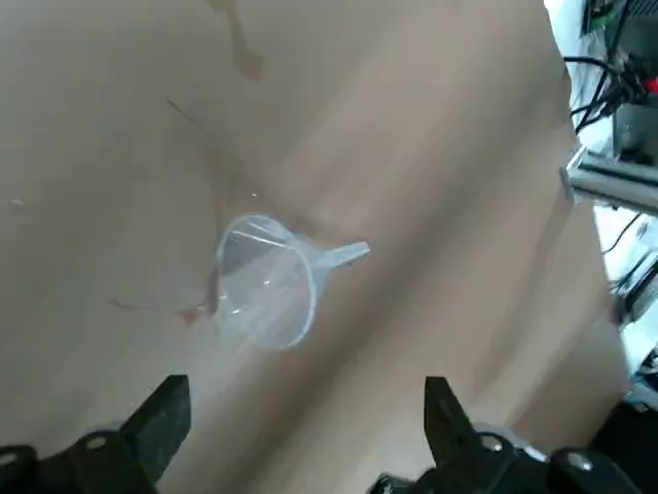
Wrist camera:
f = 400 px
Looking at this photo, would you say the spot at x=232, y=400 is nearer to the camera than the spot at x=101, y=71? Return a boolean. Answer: false
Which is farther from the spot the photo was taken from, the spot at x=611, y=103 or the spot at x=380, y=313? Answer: the spot at x=611, y=103
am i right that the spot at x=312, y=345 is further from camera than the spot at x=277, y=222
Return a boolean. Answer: true
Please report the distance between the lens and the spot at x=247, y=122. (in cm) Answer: roughly 25.3 cm
